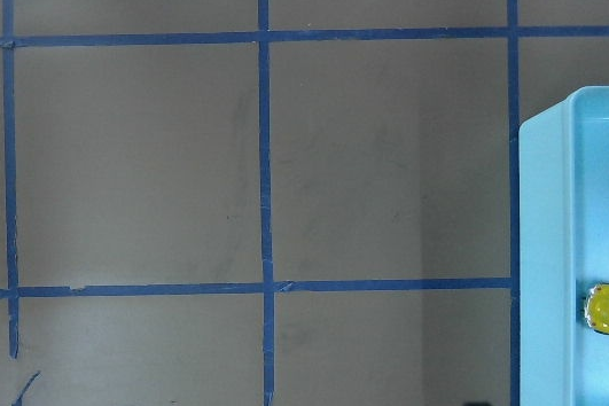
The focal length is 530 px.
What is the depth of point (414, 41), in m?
0.505
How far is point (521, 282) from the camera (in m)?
0.509
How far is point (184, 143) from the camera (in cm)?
50.8
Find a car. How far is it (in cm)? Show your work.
Location: (602, 311)
Edge pixels: (602, 283), (602, 333)
Size in pixels = 333 - 283 = 50 px
Actual size ≈ 4.6 cm
Distance = focal length · actual size / size in pixels = 530 · 4.6 / 50 = 48.8 cm
